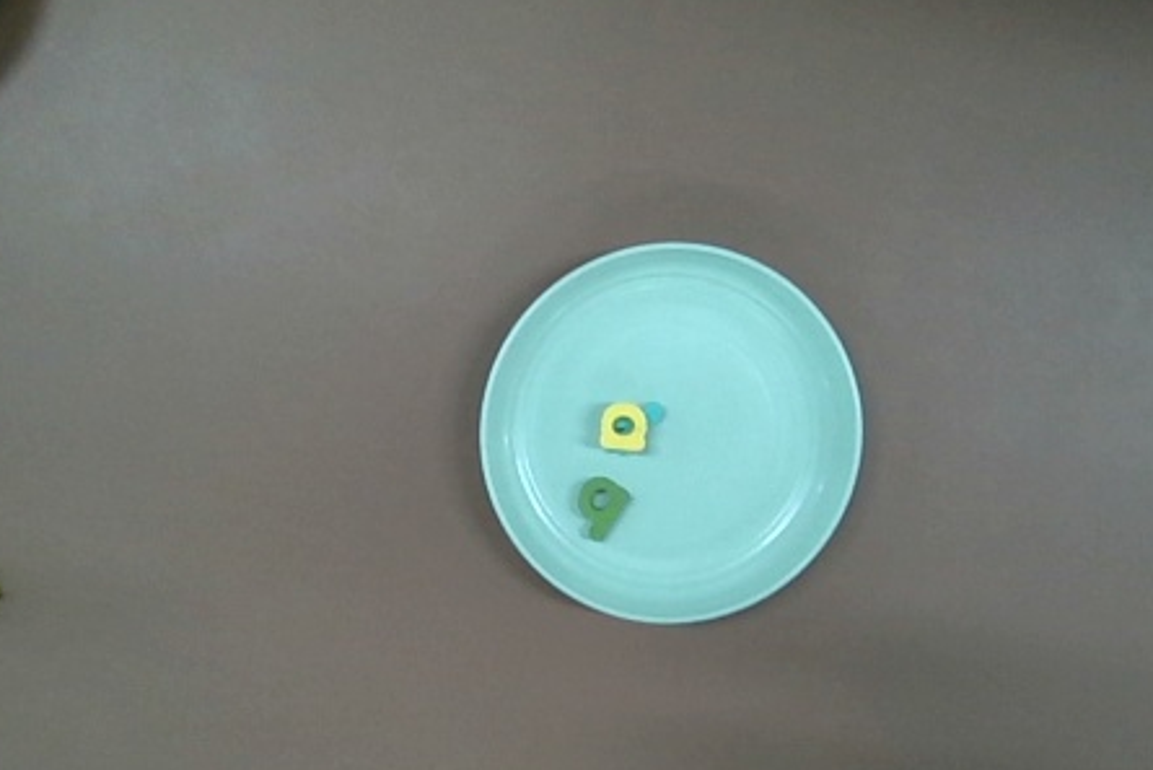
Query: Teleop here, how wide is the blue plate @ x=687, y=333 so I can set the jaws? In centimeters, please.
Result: I'd say 19.9 cm.
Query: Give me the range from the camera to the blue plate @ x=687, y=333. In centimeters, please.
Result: It's about 53.3 cm away.
